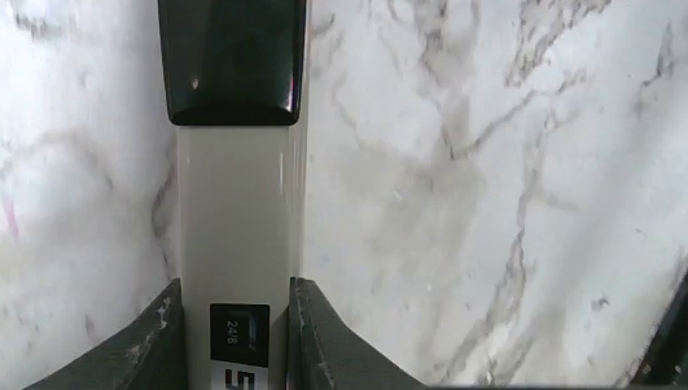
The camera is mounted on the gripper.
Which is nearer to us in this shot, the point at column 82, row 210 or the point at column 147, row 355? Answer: the point at column 147, row 355
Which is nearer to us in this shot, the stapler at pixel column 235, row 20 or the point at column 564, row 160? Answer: the stapler at pixel column 235, row 20
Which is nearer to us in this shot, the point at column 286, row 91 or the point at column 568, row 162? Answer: the point at column 286, row 91
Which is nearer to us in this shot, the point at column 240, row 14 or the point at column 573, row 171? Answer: the point at column 240, row 14
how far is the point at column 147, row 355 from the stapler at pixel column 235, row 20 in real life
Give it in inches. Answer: roughly 2.4 inches
